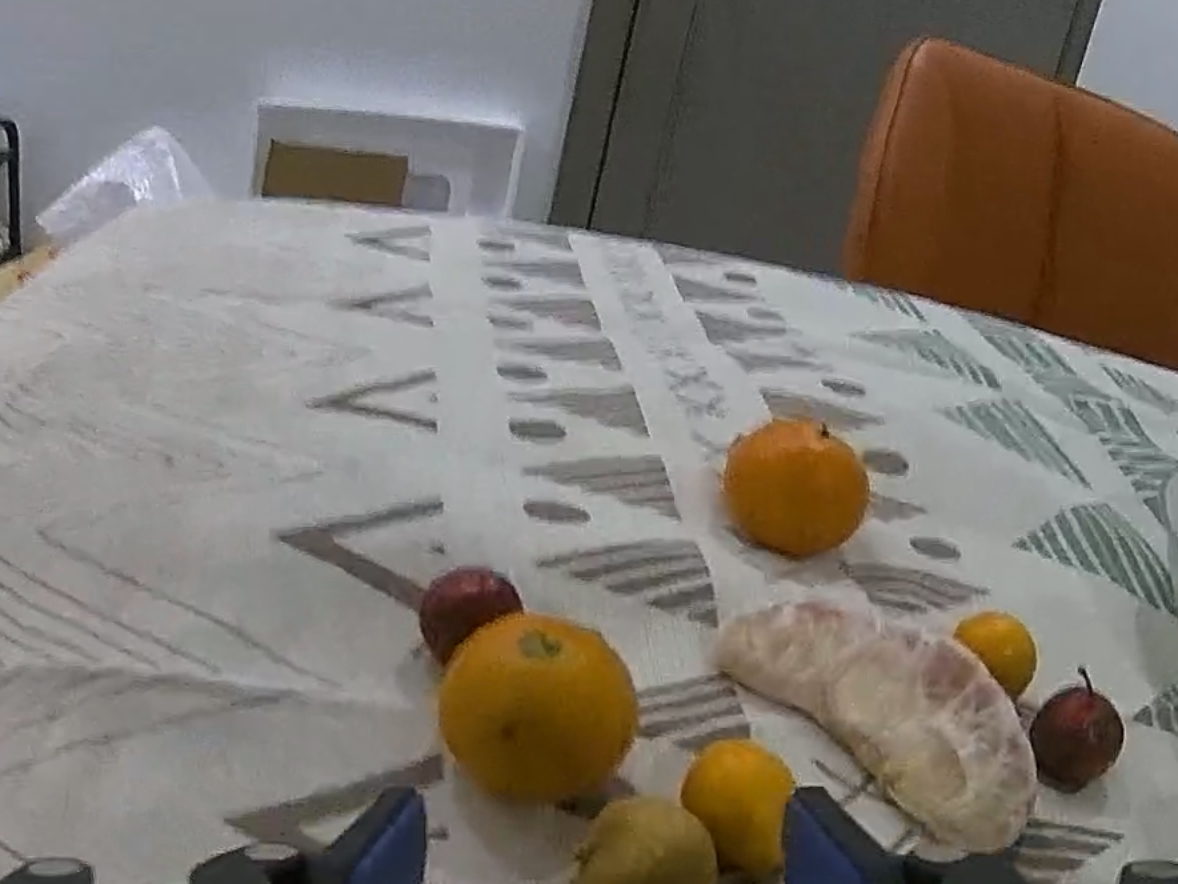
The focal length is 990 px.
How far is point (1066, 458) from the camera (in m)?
0.394
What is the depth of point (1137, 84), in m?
1.370
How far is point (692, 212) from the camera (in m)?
1.670
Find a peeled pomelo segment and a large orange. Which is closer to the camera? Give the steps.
Peeled pomelo segment: pixel (888, 716), depth ~ 22.6 cm
Large orange: pixel (537, 706), depth ~ 18.5 cm
Compare the depths: 18.5 < 22.6
Answer: large orange
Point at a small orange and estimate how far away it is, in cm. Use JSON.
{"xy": [740, 803], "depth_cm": 19.0}
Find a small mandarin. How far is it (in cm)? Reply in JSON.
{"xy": [996, 648], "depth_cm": 24.6}
